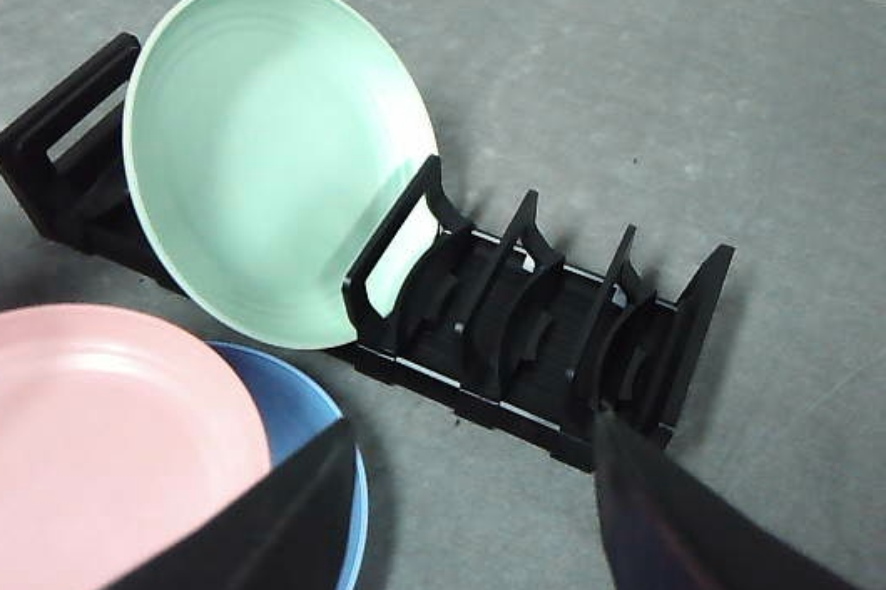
- To place the pink plate at (92, 430) at the green plate at (278, 129), which direction across the image would it travel, left or right?
- Right.
- Image-space vertical direction needed to move the green plate at (278, 129) onto the black rack at (527, 341): up or down?
- Down.
- What 3D move in camera directions (left/right, up/down, forward/back) takes the green plate at (278, 129) to the position of the blue plate at (296, 408)? (in m)
- 0.016 m to the right, 0.153 m down and 0.023 m back.
- Which direction on screen, down or up, brings the pink plate at (92, 430) to the green plate at (278, 129)?
- Up.
